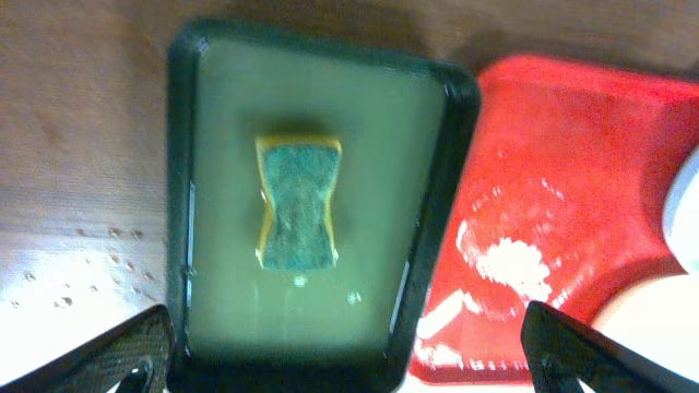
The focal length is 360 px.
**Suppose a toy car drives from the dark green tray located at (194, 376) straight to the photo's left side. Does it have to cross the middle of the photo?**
No

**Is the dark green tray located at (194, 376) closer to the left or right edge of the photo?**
Left

